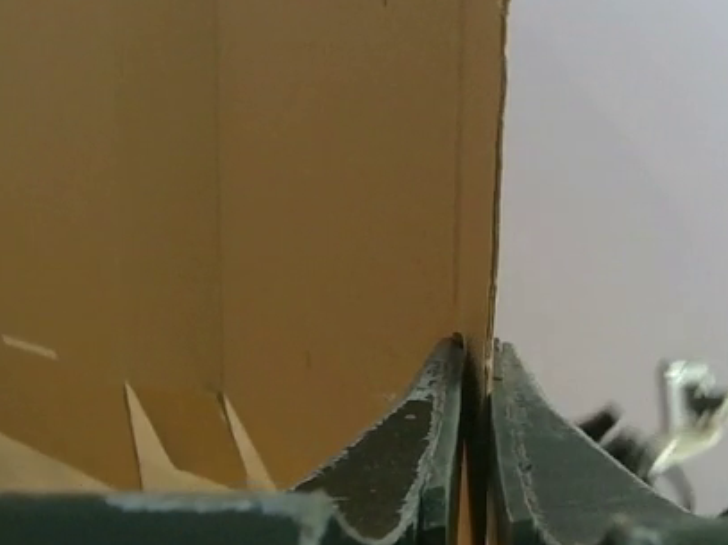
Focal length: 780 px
Along the camera's viewing axis, the point at (702, 306) is 77 centimetres out.
Along the camera's viewing axis, the point at (539, 406) is 10 centimetres out.
Along the camera's viewing axis, the point at (594, 486) is 8 centimetres out.
Along the camera's viewing axis, the point at (616, 392) is 82 centimetres out.
Along the camera's viewing axis, the point at (723, 338) is 76 centimetres out.
Along the camera's viewing axis, the point at (607, 395) is 83 centimetres out.
Going straight from the point at (702, 306) to the point at (539, 406) covers 74 centimetres.
